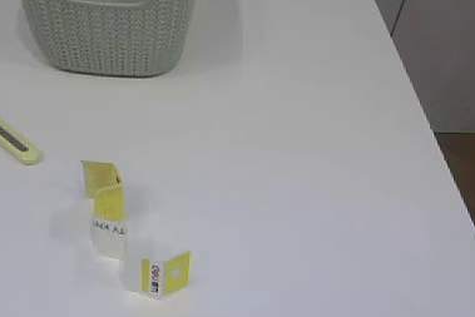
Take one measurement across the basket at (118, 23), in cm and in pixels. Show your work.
Real size ≈ 13.6 cm
Edge pixels: (29, 23), (188, 23)
Size in pixels = 188 − 29 = 159 px
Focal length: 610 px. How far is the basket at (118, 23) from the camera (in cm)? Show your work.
Distance = focal length × real size / size in pixels = 610 × 13.6 / 159 = 52.2 cm
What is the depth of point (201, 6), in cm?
64.4
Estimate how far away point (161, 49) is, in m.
0.538
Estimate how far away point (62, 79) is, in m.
0.551
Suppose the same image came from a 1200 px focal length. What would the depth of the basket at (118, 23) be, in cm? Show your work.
Distance = focal length × real size / size in pixels = 1200 × 13.6 / 159 = 102.6 cm
